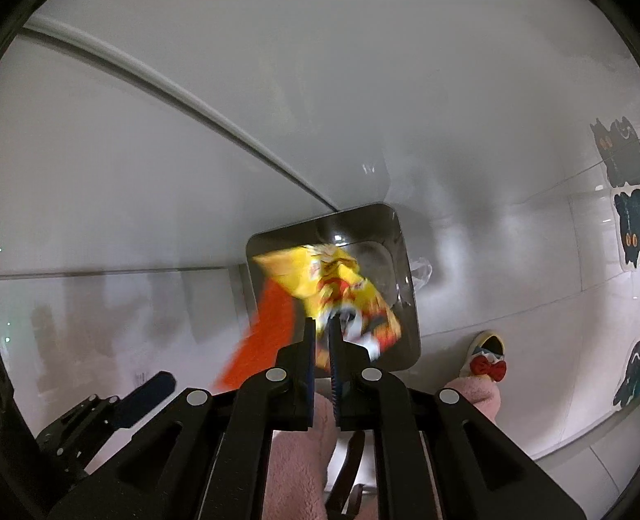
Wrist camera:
From the camera, how far is pixel column 229, row 285? approx. 645 mm
From the camera, how far is pixel column 160, row 325? approx. 403 mm
From the camera, how far is pixel column 186, row 212? approx. 180 mm
From the camera, how far is pixel column 149, row 215? approx. 160 mm
From the camera, how far is pixel column 507, row 356? approx. 501 mm
From the camera, how far is pixel column 245, row 305? approx. 701 mm
